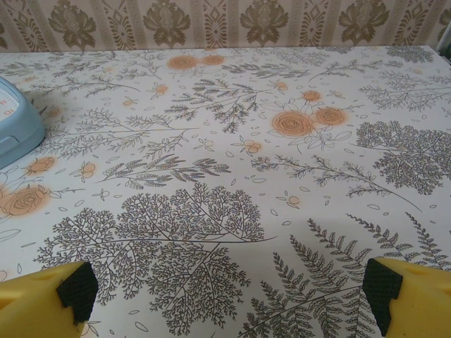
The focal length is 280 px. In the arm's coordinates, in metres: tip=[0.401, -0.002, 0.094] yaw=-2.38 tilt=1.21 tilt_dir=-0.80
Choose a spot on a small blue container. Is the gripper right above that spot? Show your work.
Small blue container: pixel (22, 130)
Spot straight below the gripper: (234, 334)
Offset right in the image ≈ -0.180 m
Offset up in the image ≈ 0.151 m
Image right, in the arm's axes = (cos(yaw), sin(yaw)) = (cos(-2.38), sin(-2.38)) = (-0.724, -0.690)
Image up, in the arm's axes = (-sin(yaw), cos(yaw)) = (0.690, -0.724)
Move = offset right × image right + offset up × image up = -0.180 × (-0.724, -0.690) + 0.151 × (0.690, -0.724) = (0.235, 0.015) m
New position = tip + move = (0.401, -0.002) + (0.235, 0.015) = (0.636, 0.013) m
Length of the move = √(0.235² + 0.015²) = 0.235 m
Lined up (within 0.02 m)? 0.235 ≥ 0.02, so no
